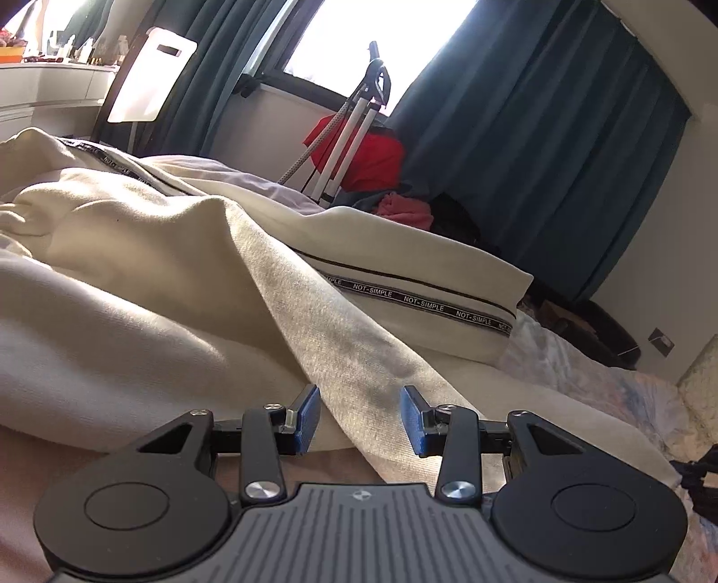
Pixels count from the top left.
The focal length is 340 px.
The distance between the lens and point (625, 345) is 143.3 cm.
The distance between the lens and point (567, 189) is 150.6 cm.
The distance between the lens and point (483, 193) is 156.5 cm.
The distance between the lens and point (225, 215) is 22.4 cm.
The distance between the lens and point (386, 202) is 142.4 cm.
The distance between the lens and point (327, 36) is 131.2 cm.
